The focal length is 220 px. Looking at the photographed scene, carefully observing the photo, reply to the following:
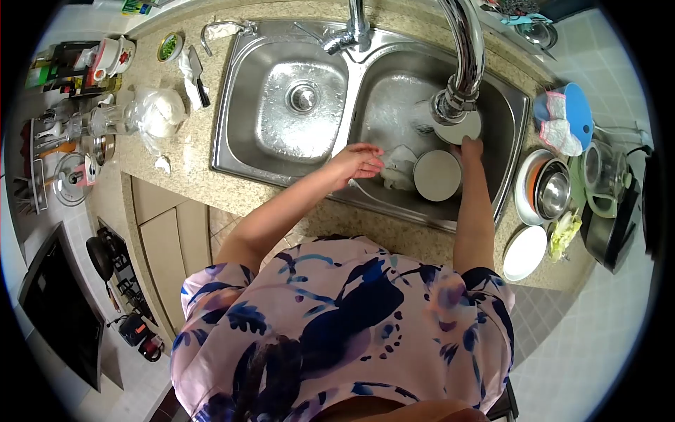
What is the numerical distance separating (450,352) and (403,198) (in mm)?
479

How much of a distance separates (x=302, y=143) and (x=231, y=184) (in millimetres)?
250

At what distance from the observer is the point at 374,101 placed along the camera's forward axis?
1.923 ft

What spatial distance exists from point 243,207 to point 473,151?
0.59 m

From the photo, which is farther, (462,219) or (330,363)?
(462,219)

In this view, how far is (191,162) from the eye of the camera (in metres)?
0.52

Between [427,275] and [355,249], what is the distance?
4.11 inches

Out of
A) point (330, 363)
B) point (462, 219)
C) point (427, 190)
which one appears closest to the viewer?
point (330, 363)

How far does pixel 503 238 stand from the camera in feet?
1.47

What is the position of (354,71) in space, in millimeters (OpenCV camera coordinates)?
(54, -305, 420)

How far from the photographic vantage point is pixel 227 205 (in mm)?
548

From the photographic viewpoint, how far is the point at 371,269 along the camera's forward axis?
0.27 meters

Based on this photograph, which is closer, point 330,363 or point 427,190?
point 330,363

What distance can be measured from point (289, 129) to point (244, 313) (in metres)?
0.56

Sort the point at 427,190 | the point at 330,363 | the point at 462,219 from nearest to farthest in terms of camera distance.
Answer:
the point at 330,363
the point at 462,219
the point at 427,190

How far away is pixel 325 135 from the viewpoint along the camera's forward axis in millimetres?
624

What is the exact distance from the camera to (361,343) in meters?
0.18

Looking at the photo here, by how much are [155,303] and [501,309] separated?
5.159ft

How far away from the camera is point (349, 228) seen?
1.670ft

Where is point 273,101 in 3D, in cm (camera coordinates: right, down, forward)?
(-17.8, -32.9, 60.6)

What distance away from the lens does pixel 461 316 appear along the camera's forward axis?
0.18 metres

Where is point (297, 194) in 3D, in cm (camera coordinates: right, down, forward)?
(-5.5, -2.0, 37.2)
